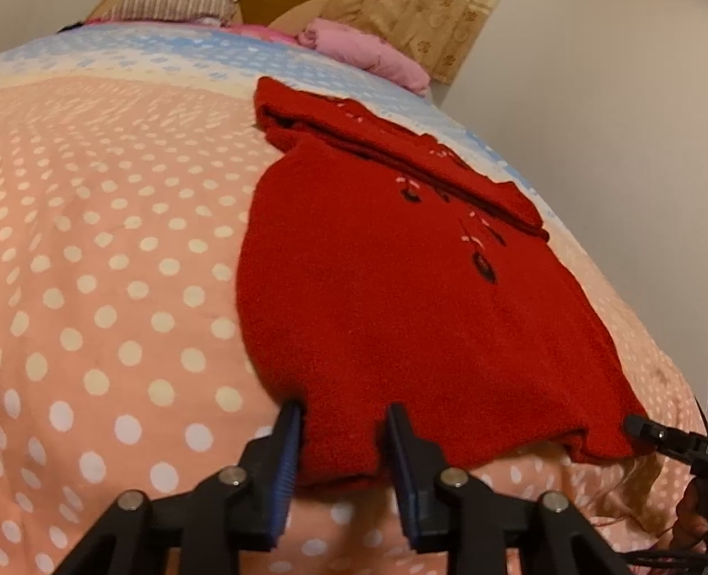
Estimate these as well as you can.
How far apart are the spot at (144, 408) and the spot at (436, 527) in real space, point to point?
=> That's roughly 92 mm.
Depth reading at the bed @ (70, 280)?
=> Its depth is about 104 mm.
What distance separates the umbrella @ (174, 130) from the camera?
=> This photo doesn't show any umbrella.
